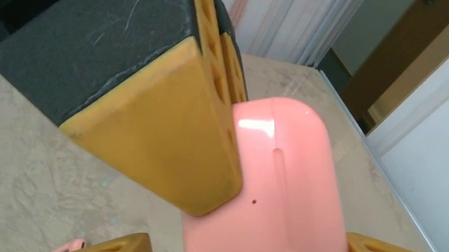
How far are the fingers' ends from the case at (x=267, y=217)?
22 millimeters
